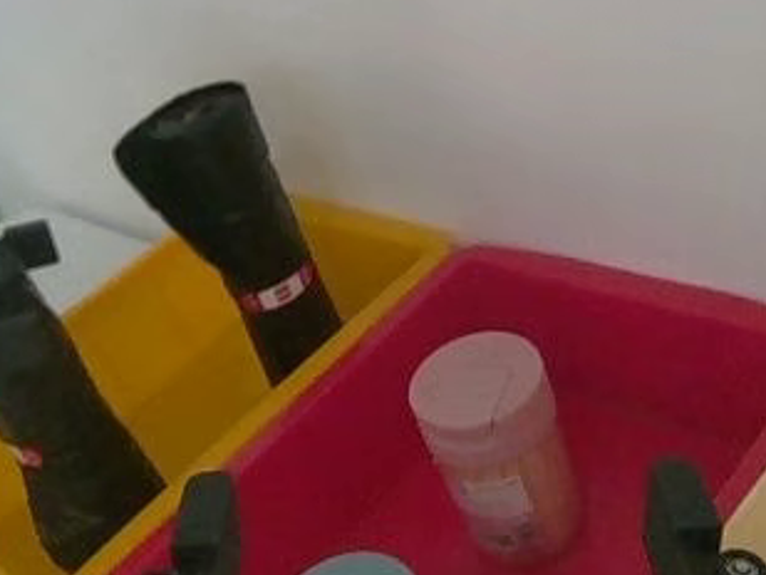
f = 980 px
Based on the photo, the length of the pink-lid jar is estimated at 0.087 meters.
The estimated width of the pink-lid jar is 0.043 meters.
